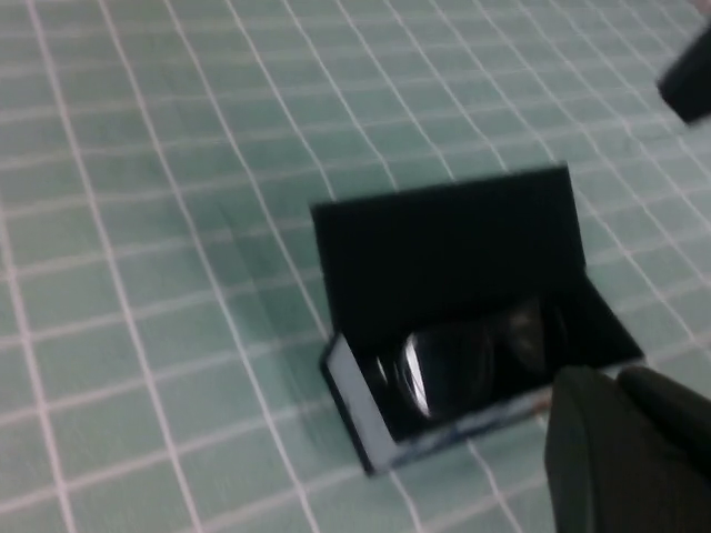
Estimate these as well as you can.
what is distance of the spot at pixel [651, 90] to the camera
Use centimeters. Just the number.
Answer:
55.6
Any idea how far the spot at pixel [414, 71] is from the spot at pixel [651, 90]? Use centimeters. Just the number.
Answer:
20.8
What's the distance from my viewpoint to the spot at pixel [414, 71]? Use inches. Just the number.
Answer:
19.6
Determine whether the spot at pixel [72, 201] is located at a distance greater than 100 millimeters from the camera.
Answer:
Yes.
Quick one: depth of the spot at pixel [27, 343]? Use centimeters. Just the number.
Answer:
30.0
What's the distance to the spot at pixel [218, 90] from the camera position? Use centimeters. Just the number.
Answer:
43.1
